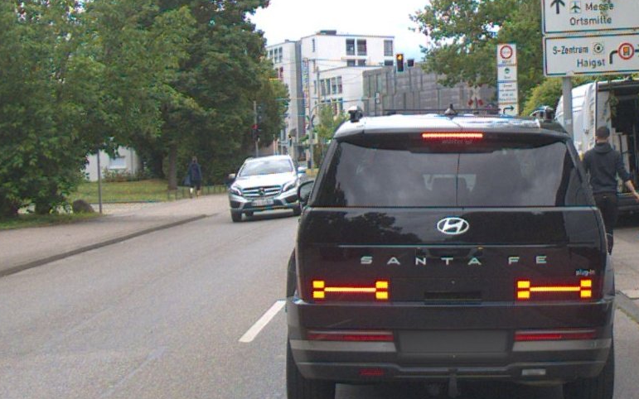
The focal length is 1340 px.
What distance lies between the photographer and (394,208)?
6979mm

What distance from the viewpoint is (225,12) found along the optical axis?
6057cm

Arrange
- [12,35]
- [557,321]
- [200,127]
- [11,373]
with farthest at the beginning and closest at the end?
[200,127], [12,35], [11,373], [557,321]

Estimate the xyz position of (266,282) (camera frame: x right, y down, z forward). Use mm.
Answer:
(-623, 947, 16207)

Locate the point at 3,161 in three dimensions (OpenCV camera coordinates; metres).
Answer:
(-7.65, -0.92, 33.62)

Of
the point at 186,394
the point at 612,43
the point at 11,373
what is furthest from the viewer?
the point at 612,43

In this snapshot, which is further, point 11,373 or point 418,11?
point 418,11

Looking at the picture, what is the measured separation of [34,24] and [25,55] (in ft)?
5.95

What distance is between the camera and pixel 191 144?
60.8 m

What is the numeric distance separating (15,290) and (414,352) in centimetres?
1204

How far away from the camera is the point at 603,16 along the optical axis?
76.7ft

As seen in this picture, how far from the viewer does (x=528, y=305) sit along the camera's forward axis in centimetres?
692

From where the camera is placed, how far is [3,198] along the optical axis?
34.7 meters

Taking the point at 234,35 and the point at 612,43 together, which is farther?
the point at 234,35

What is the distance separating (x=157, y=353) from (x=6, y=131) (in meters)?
24.5

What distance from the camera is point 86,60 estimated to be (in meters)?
33.7

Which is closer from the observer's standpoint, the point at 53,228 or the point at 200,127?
the point at 53,228

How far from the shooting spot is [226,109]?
6101 cm

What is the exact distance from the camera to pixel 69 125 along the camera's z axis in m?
34.3

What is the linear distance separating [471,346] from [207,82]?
174 ft

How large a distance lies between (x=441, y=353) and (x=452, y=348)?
2.7 inches

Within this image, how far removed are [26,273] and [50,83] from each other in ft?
41.8

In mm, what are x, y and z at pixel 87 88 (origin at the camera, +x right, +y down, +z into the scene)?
(-5692, -2623, 33754)
